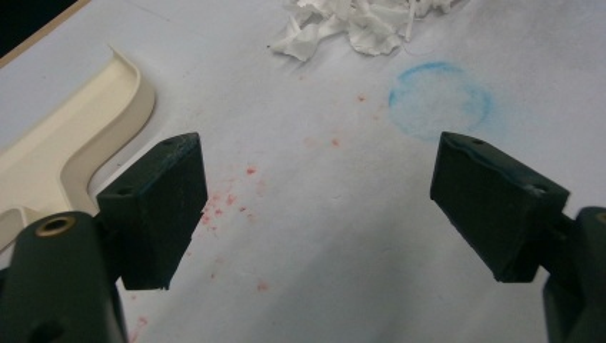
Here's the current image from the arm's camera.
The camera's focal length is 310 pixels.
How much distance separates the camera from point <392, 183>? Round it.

0.14 m, roughly.

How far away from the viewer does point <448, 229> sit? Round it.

It's 0.12 m away.

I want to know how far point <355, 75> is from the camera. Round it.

0.17 m, roughly.

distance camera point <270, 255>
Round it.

Estimated at 0.13 m.

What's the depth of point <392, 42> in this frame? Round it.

0.17 m, roughly.

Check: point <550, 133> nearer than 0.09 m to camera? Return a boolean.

false

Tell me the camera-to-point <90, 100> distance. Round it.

Close to 0.24 m.

